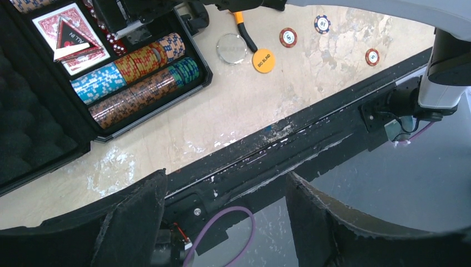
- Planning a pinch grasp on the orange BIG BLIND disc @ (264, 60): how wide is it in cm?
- Roughly 4.8 centimeters
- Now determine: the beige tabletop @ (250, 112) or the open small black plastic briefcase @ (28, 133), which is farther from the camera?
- The beige tabletop
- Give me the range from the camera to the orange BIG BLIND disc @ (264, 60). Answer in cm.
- Roughly 47.9 centimeters
